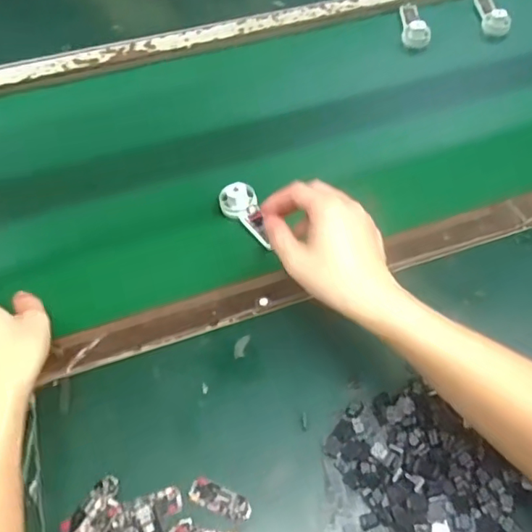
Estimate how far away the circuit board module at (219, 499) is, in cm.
42.0
